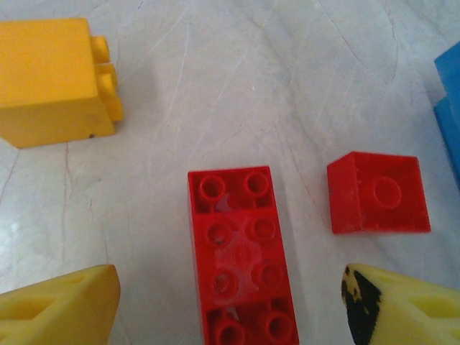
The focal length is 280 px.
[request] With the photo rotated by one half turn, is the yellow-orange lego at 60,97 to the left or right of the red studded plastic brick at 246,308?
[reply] right
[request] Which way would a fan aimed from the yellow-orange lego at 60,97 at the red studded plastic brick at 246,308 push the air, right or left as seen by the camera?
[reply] right
